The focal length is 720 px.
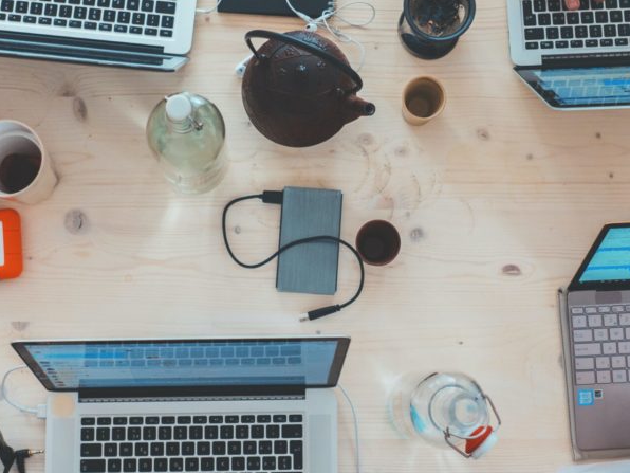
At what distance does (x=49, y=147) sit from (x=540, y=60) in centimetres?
73

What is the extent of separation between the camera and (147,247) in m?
1.03

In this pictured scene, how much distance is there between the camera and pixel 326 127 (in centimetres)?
92

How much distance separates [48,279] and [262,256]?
31 cm

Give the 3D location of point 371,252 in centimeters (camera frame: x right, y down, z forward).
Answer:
(8, 2, 105)

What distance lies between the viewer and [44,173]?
3.12 feet

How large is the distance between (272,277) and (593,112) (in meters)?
0.54

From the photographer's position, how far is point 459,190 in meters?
1.06

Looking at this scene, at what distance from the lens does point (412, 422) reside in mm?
1011

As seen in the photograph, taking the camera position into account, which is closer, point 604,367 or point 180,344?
point 180,344

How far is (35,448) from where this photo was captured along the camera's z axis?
3.22ft

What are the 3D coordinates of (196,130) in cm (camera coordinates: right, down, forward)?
(-15, -13, 90)

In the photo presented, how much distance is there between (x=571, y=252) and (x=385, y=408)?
1.16 feet

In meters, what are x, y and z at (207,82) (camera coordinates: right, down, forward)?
(-0.16, -0.23, 1.06)

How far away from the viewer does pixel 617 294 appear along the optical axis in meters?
1.02

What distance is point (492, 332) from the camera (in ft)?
3.42

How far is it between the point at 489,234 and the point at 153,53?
1.79 ft

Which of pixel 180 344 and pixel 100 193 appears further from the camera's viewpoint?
pixel 100 193

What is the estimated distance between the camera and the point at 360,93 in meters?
1.07

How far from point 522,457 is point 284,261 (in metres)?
0.43
